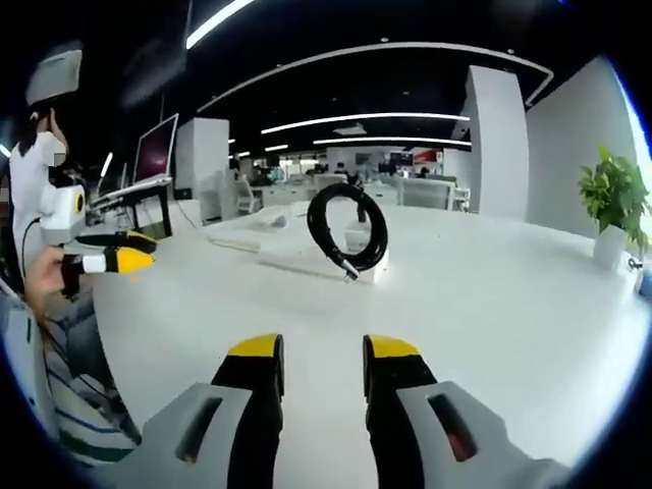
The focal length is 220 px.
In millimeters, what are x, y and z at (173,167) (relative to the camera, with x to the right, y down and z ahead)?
(-3565, -1822, 3943)

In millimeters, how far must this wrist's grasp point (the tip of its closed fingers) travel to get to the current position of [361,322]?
91

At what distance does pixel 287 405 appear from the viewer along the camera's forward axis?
0.113 m

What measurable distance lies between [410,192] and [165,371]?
5.480 feet

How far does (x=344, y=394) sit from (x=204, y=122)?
16.839 ft

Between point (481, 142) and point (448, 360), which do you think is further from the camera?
point (481, 142)

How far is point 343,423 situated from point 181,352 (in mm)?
149

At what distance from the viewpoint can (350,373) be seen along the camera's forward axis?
144mm

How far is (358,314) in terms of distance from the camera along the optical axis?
0.745ft

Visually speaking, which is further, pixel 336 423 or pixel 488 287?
pixel 488 287

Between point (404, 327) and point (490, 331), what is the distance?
0.101 metres

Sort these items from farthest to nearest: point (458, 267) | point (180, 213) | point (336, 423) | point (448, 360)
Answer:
point (180, 213), point (458, 267), point (448, 360), point (336, 423)

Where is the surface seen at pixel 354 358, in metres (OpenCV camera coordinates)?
(0.023, 0.093, 0.161)

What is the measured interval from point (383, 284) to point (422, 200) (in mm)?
1415

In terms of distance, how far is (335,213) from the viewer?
81.5 cm

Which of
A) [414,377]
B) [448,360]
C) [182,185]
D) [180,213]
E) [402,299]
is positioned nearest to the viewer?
[414,377]

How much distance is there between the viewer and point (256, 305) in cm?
24.1

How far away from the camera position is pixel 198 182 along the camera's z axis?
3.754m

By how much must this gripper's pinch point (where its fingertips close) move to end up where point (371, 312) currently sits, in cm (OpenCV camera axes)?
(4.0, 1.9, 10.3)

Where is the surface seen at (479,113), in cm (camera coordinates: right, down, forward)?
(189.9, -162.6, 179.6)

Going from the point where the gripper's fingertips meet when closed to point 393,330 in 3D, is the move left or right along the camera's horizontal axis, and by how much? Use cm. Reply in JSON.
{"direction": "right", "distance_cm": 5.6}

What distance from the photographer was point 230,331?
0.190 m

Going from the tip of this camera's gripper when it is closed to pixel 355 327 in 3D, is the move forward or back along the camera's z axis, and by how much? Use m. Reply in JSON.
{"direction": "forward", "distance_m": 0.076}

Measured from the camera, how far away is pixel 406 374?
6.8cm

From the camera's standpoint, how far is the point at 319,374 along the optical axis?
143 millimetres

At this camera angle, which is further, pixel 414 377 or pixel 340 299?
pixel 340 299

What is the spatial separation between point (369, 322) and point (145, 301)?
0.301 m
